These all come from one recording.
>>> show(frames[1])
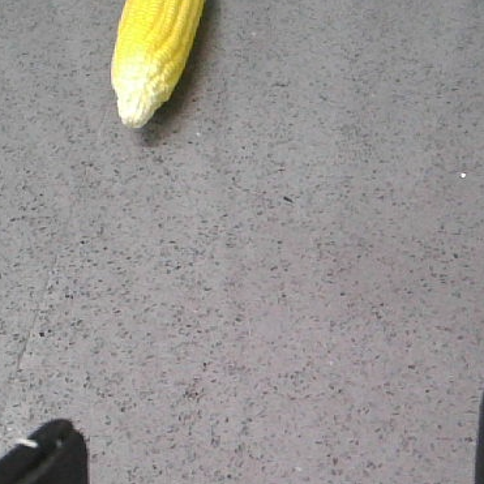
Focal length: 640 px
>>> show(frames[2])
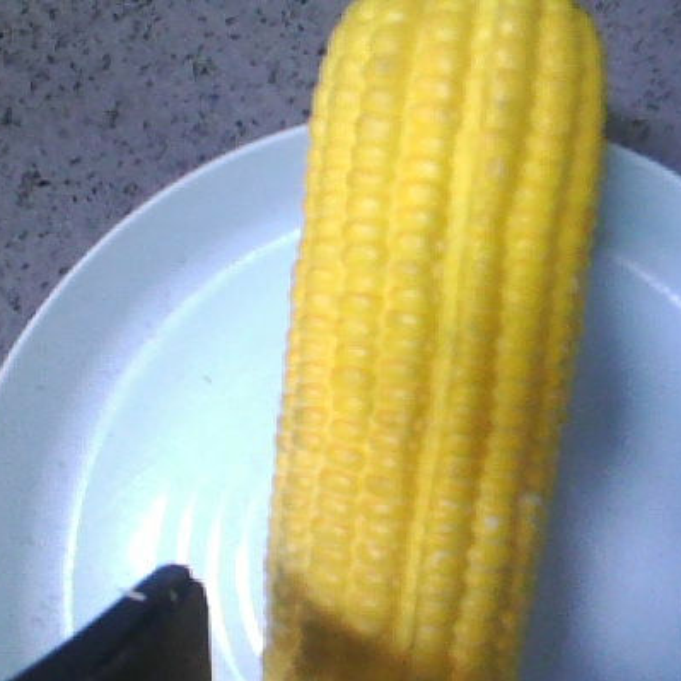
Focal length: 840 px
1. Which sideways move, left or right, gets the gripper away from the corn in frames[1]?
Right
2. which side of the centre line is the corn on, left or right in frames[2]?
Right
